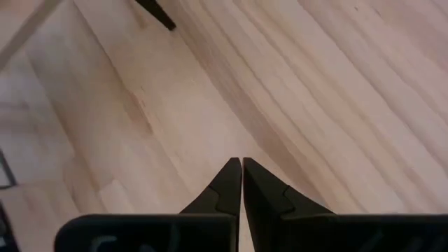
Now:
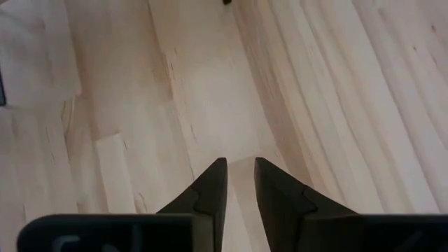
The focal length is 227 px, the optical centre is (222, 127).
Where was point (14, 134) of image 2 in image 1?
[29, 208]
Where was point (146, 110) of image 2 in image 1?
[133, 151]
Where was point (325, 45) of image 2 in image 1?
[273, 37]
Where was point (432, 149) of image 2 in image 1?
[408, 102]
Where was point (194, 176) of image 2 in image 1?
[193, 199]
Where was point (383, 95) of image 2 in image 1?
[343, 66]
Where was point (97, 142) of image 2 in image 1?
[100, 192]
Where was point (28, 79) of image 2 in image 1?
[27, 155]
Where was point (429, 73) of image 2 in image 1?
[380, 30]
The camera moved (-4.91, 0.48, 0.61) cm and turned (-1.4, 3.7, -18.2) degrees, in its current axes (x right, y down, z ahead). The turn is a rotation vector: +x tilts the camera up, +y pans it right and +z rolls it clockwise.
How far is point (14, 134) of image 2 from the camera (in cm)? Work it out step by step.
Match in image 1: (29, 208)
Lens distortion: small
Without the rotation = (29, 208) rotated by (1.4, -3.7, 18.2) degrees = (-13, 137)
Parallax in x = -13 - 14 = -27 px
Pixels from centre = -13 - 222 = -235 px
Depth = (focal length * move right - pixels from centre * move ahead) / parallax = (227 * (-4.91) - (-235) * 0.61) / (-27) = (-1114.57 - (-143.35)) / (-27) = -971.22 / (-27) = 36.0 cm
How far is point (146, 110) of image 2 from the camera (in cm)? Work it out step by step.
Match in image 1: (133, 151)
Lens distortion: small
Without the rotation = (133, 151) rotated by (1.4, -3.7, 18.2) degrees = (114, 114)
Parallax in x = 114 - 146 = -32 px
Pixels from centre = 114 - 222 = -108 px
Depth = (focal length * move right - pixels from centre * move ahead) / parallax = (227 * (-4.91) - (-108) * 0.61) / (-32) = (-1114.57 - (-65.88)) / (-32) = -1048.69 / (-32) = 32.8 cm
